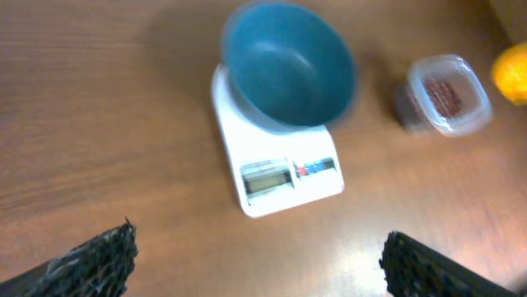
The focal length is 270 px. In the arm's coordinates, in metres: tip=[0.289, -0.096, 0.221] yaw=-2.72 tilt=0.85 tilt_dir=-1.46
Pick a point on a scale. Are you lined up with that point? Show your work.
Scale: pixel (282, 155)
Where the gripper would land, going straight down: (194, 243)
Gap right in the image ≈ 0.103 m
Gap up in the image ≈ 0.110 m
Image right, in the arm's axes = (cos(yaw), sin(yaw)) = (cos(-2.72), sin(-2.72)) = (-0.912, -0.409)
Image up, in the arm's axes = (-sin(yaw), cos(yaw)) = (0.409, -0.912)
Move = gap right × image right + gap up × image up = 0.103 × (-0.912, -0.409) + 0.110 × (0.409, -0.912) = (-0.049, -0.142) m
Goal = tip + move = (0.289, -0.096) + (-0.049, -0.142) = (0.240, -0.238) m
Length of the move = √((-0.049)² + (-0.142)²) = 0.150 m
Lined up (within 0.02 m)? 0.150 ≥ 0.02, so no
